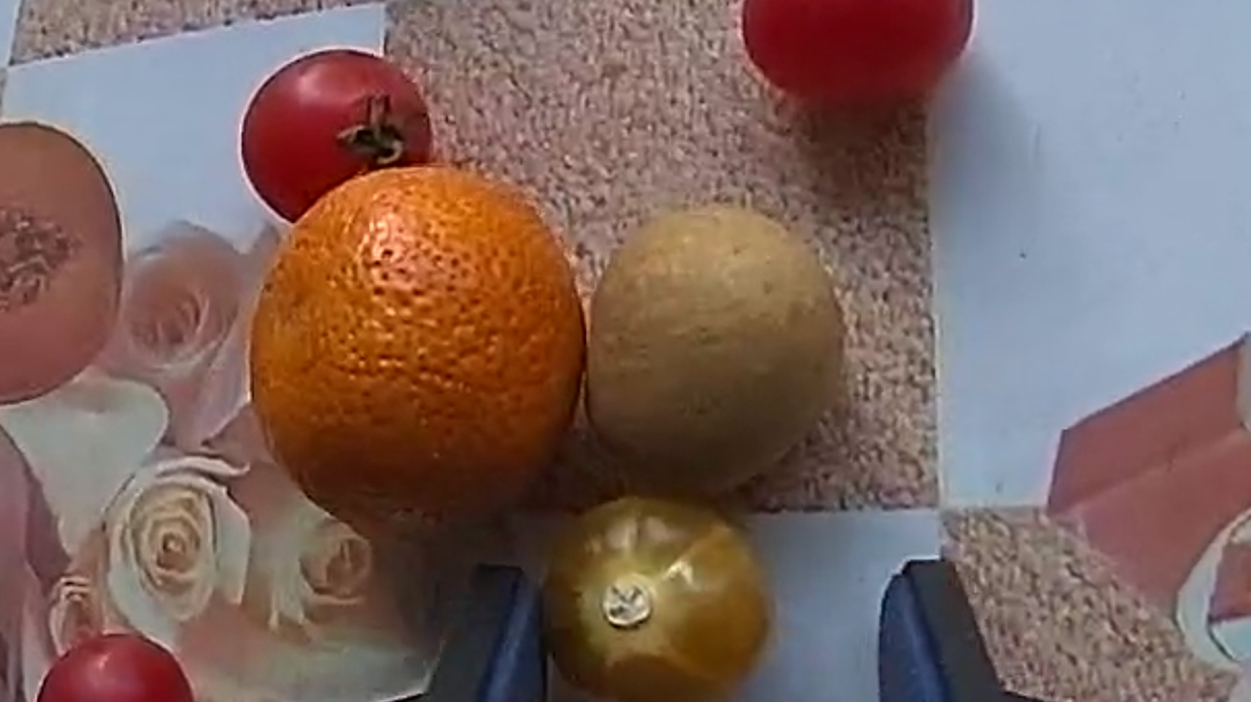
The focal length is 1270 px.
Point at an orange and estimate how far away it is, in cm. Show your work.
Position in the image: (422, 335)
Edges: (417, 166), (417, 523)
Apparent span = 523 − 166 = 357 px
True span ≈ 3.4 cm
Depth = focal length × true span ÷ apparent span = 1270 × 3.4 ÷ 357 = 12.1 cm
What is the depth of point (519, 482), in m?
0.118
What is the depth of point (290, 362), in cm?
11.5
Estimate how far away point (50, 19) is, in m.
0.169
